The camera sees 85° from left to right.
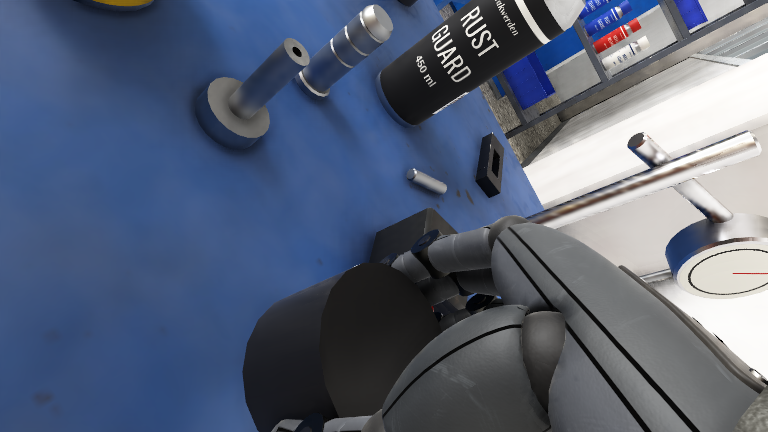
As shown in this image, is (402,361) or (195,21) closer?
(402,361)

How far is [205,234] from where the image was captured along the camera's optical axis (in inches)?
8.56

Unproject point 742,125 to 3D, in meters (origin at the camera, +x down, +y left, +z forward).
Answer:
(-0.116, -0.459, 0.540)

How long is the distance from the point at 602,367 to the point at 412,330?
0.288 ft

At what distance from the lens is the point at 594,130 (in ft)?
8.751

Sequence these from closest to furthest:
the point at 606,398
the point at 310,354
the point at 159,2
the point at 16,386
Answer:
the point at 606,398 < the point at 310,354 < the point at 16,386 < the point at 159,2

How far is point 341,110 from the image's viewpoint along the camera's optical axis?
1.146ft

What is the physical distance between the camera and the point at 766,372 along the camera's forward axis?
0.403 m

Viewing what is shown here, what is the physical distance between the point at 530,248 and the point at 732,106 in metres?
0.766

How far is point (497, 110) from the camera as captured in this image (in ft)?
10.212

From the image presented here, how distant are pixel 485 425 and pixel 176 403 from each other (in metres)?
0.155

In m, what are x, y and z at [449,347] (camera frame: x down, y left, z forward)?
(0.025, -0.013, 0.081)

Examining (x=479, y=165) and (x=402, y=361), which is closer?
(x=402, y=361)

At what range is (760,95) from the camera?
24.53 inches

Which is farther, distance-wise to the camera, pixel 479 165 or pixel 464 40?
pixel 479 165

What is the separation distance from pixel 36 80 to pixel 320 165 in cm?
16.2

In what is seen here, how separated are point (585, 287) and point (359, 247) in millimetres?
231

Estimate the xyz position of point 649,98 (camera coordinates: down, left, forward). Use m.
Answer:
(-0.760, -1.718, 2.727)

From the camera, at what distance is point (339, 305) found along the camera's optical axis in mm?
126

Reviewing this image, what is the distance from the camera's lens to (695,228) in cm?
23.5

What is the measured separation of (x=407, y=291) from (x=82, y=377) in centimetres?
12.7

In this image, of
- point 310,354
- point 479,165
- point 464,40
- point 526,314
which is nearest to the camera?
point 526,314

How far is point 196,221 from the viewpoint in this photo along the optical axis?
0.216 m
